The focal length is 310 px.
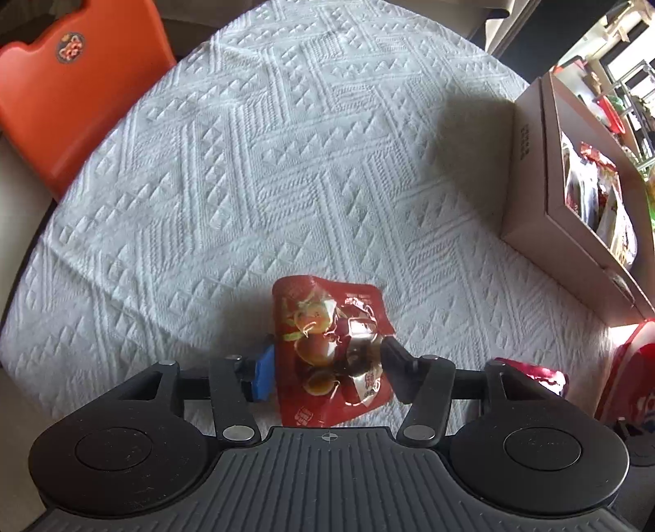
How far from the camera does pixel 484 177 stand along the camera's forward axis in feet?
0.733

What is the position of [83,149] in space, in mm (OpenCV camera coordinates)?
(-423, -208, 369)

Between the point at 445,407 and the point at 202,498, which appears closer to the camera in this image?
the point at 202,498

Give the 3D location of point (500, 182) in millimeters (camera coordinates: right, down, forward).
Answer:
(147, -76, 227)

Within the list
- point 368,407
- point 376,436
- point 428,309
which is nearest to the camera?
point 376,436

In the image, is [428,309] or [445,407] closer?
[445,407]

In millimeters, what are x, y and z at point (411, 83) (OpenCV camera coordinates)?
(75, -172, 236)

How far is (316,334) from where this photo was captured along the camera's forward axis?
0.432 feet

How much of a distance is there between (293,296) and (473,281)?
13.2cm

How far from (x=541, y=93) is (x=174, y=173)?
1.085 ft

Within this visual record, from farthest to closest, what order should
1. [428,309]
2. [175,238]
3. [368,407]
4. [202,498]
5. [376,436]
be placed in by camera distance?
[428,309]
[175,238]
[368,407]
[376,436]
[202,498]

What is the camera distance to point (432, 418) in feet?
0.218

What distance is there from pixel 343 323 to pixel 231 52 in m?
0.237

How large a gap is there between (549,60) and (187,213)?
4.146 ft

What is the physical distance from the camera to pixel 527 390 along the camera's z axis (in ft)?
0.241

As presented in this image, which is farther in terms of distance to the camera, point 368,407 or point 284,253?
point 284,253

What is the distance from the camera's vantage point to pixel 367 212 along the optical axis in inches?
7.62

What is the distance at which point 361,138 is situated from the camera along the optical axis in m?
0.207

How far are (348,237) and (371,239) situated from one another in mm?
15

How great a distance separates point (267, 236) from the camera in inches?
6.98

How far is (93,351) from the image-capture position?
14.0cm

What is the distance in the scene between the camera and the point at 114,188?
0.165 meters

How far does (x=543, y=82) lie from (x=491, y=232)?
0.189m
